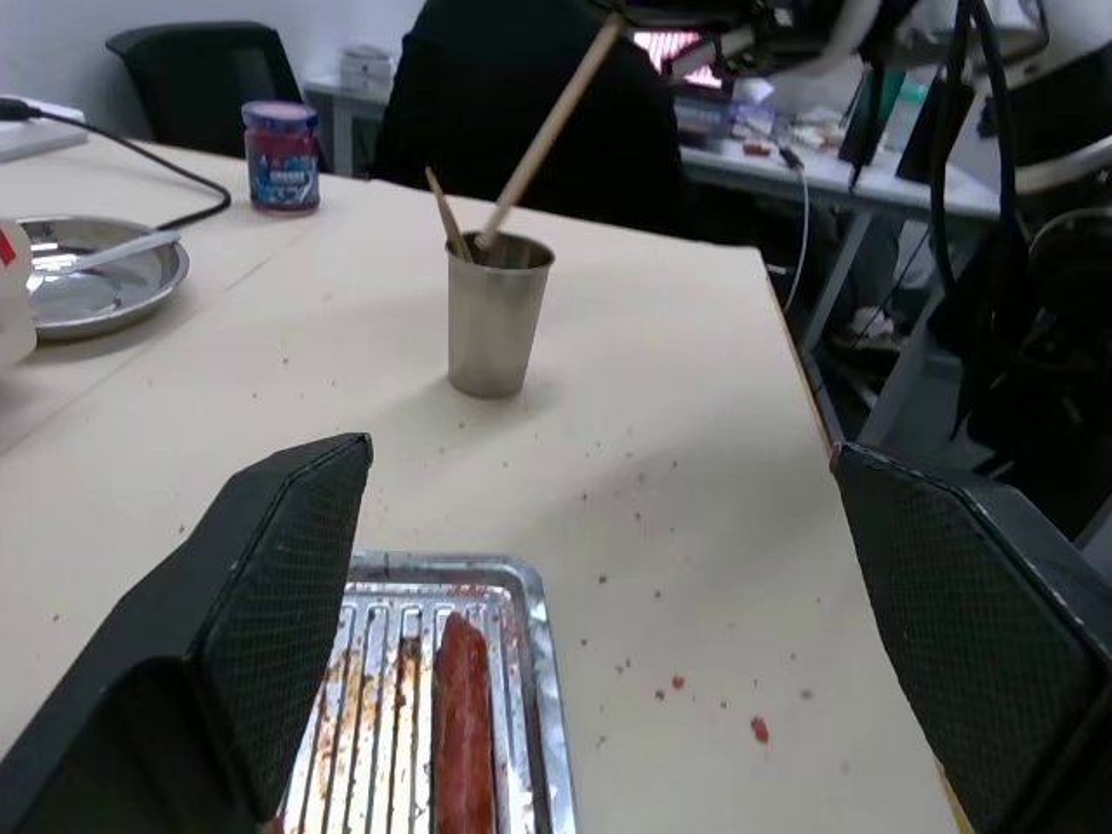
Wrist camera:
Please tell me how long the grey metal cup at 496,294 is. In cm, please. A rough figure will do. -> Looks like 10 centimeters.
